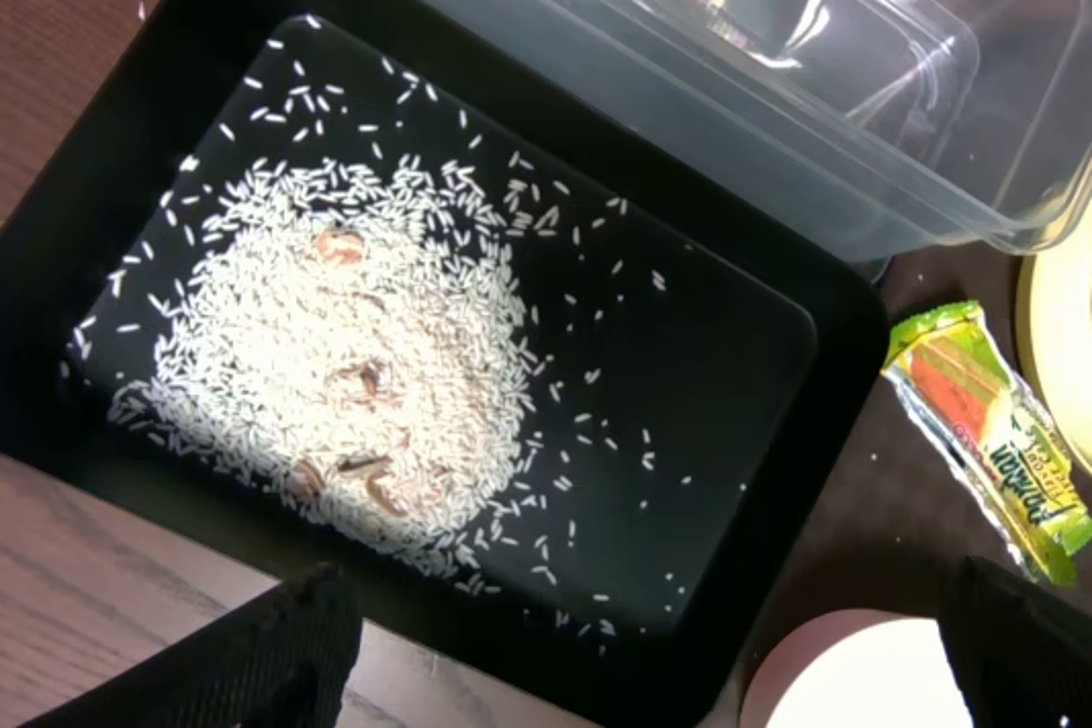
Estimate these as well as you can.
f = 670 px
**Jaw opening for the snack wrapper at pixel column 972, row 403? No need to be exact.**
about 5 cm

**Estimate the distance between the camera and the black tray at pixel column 741, row 352. No need to be exact.**
about 28 cm

